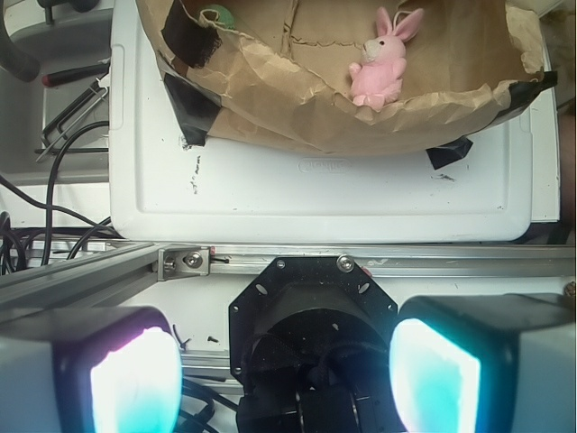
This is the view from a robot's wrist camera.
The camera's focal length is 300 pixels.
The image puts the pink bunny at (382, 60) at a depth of 24.9 centimetres.
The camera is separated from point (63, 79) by 29.1 centimetres.
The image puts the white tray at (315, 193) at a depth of 27.6 centimetres.
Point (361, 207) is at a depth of 27.4 centimetres.
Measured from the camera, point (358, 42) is 28.0 centimetres away.
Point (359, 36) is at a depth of 28.0 centimetres.
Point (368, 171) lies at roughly 27.5 centimetres from the camera.
